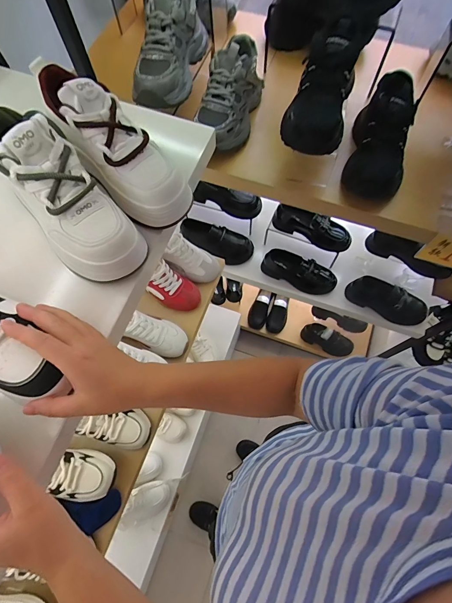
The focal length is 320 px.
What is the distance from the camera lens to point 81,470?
0.604m

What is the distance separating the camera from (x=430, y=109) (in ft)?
2.264

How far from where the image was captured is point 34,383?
0.333 meters

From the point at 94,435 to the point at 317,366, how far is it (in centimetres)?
51.8

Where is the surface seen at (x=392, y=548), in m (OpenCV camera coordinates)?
(0.109, 0.162, 0.201)

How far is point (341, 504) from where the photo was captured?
24.2 centimetres

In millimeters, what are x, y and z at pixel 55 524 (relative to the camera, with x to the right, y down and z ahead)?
(-152, 200, 282)

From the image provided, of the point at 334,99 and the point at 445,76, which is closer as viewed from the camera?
the point at 334,99

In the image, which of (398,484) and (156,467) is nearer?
(398,484)

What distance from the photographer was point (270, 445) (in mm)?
539

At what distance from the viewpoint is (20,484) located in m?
0.279

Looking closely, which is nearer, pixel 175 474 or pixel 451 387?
pixel 451 387

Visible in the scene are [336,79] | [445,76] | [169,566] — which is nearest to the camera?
[336,79]

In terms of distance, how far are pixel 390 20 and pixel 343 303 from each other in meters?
0.658

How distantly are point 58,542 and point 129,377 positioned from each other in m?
0.153

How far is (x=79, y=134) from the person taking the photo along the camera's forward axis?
397mm

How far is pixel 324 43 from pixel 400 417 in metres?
0.548

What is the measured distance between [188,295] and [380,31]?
27.60 inches

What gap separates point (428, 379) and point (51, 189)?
1.382 ft

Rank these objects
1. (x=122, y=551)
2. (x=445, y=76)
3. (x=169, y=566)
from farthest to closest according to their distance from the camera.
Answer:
(x=169, y=566), (x=122, y=551), (x=445, y=76)

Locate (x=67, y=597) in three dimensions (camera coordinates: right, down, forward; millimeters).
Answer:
(-140, 263, 277)

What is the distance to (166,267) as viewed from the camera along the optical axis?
30.94 inches

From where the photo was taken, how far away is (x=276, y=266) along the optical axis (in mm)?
976
